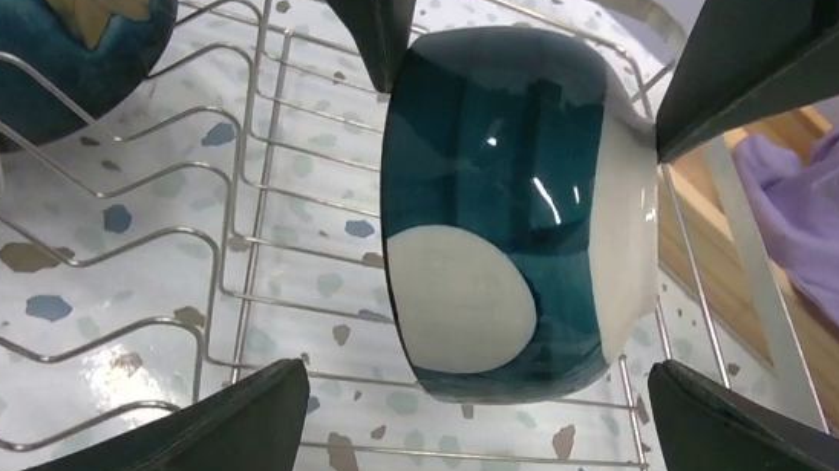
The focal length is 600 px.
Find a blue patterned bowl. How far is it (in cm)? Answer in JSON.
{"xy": [519, 158], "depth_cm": 13.0}
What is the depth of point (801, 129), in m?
0.502
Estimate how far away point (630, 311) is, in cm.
15.4
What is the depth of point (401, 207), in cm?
13.5
